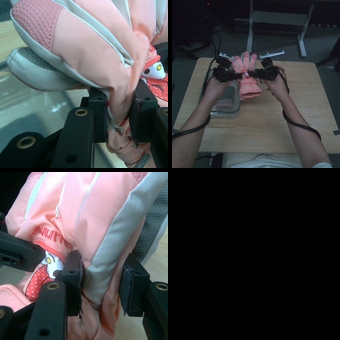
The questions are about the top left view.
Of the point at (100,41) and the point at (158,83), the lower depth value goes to the point at (100,41).
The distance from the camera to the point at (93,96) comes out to 7.9cm.
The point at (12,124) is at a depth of 27.5cm.
